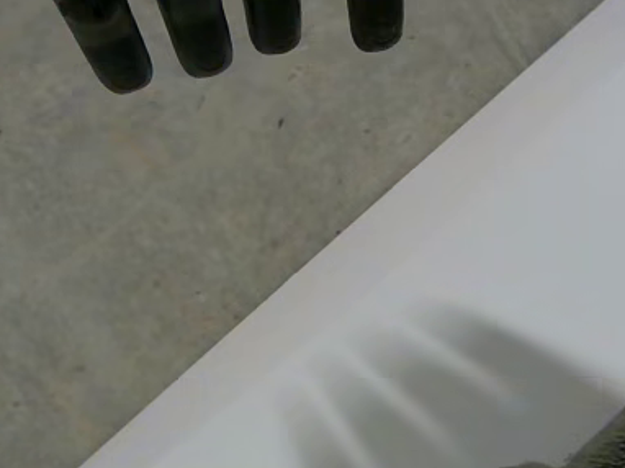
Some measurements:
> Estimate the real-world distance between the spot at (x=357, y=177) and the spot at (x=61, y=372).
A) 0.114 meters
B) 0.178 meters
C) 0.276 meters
C) 0.276 meters
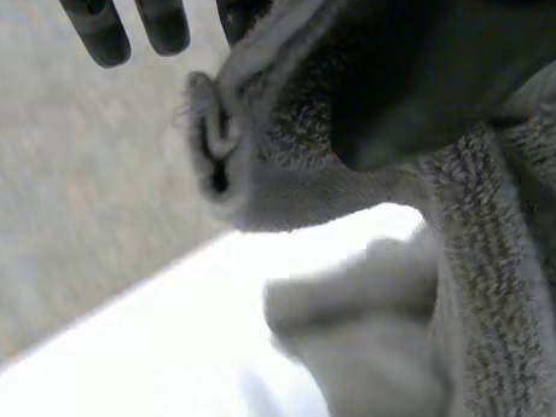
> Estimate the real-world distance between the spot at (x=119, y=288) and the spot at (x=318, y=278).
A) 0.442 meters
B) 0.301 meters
A) 0.442 meters
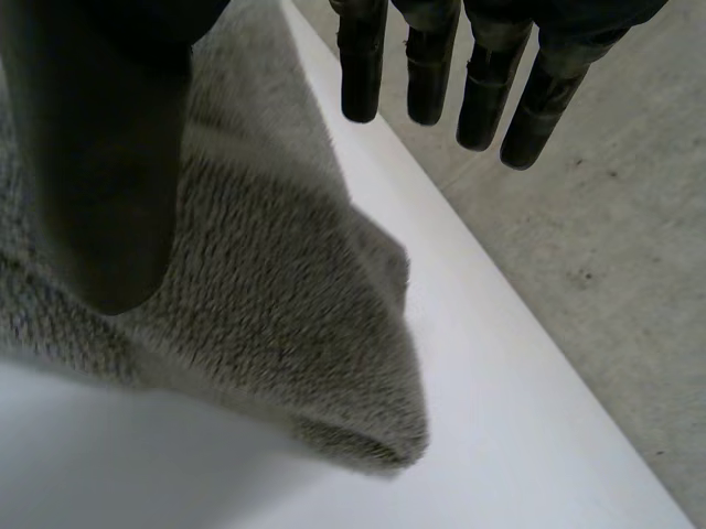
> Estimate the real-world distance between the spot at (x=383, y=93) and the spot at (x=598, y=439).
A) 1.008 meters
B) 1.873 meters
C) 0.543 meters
C) 0.543 meters
